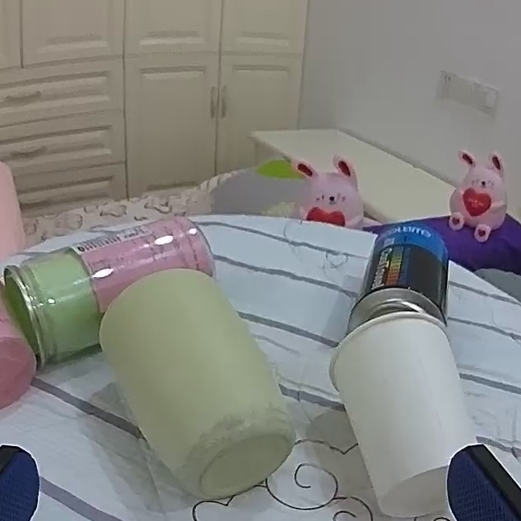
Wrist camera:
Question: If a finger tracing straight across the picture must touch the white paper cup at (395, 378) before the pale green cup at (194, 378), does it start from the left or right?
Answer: right

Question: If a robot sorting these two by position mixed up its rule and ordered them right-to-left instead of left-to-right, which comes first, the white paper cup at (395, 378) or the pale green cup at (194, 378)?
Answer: the white paper cup

